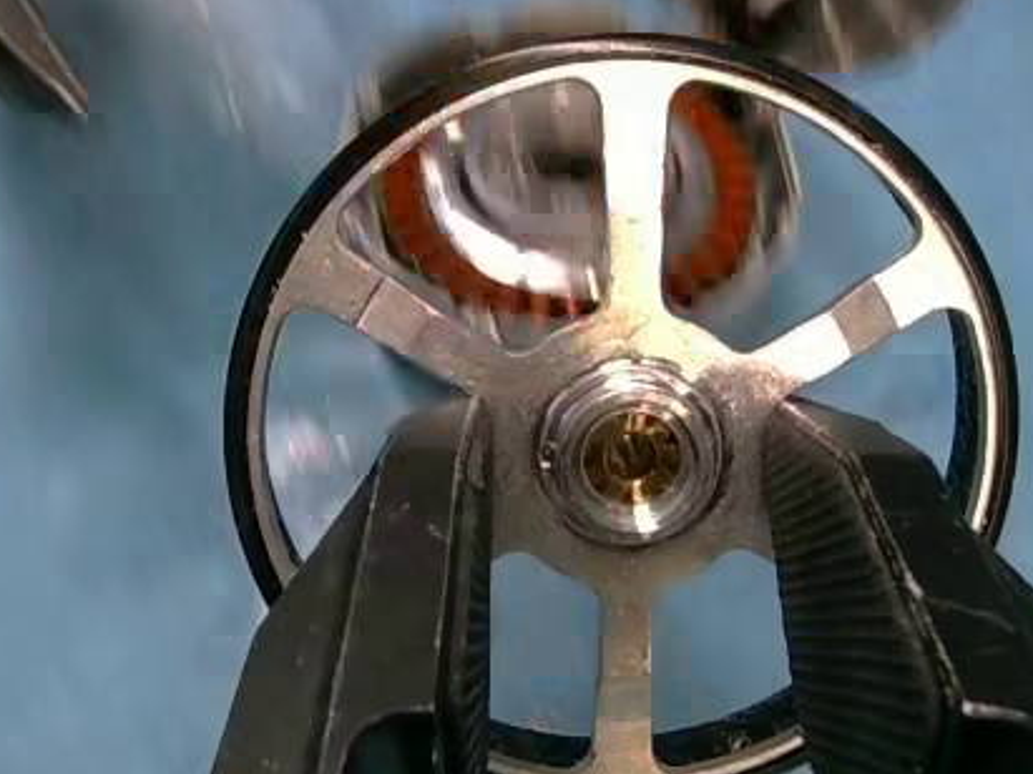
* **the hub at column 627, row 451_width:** 1.8 cm
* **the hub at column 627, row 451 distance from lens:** 9.5 cm
